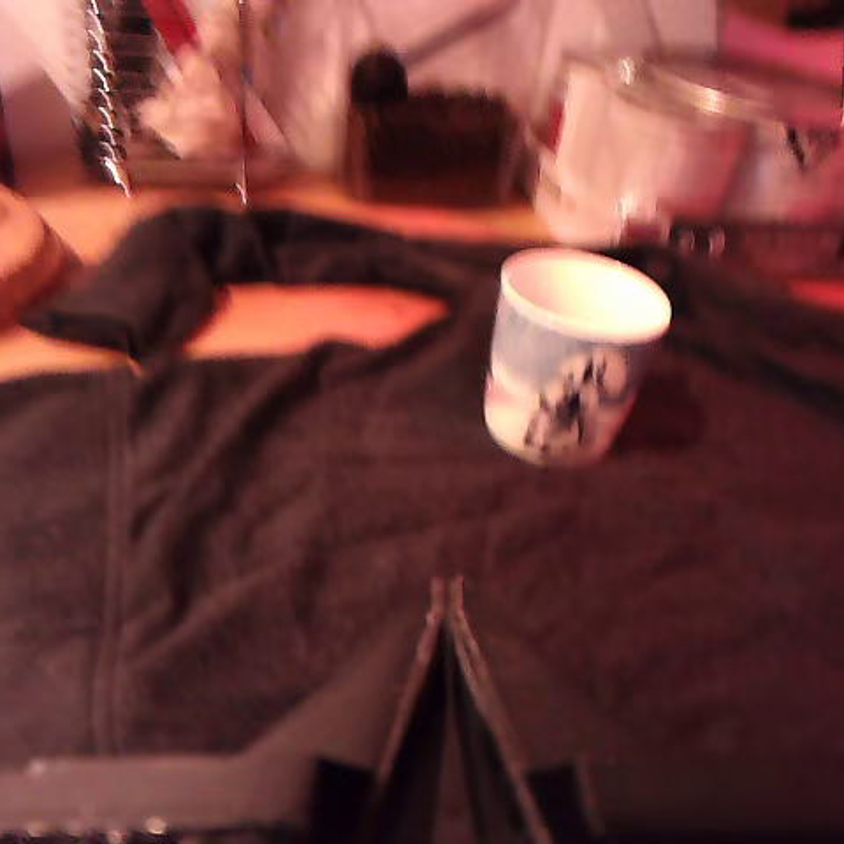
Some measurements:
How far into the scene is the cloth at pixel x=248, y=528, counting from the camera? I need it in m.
I'd estimate 0.333m.
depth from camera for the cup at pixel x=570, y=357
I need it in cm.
I'd estimate 36.4cm.
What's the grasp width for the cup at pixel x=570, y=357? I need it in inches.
2.9in or so.
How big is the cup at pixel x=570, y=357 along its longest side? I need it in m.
I'd put the cup at pixel x=570, y=357 at 0.112m.
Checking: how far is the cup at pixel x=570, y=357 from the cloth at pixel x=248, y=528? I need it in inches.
Close to 6.4in.
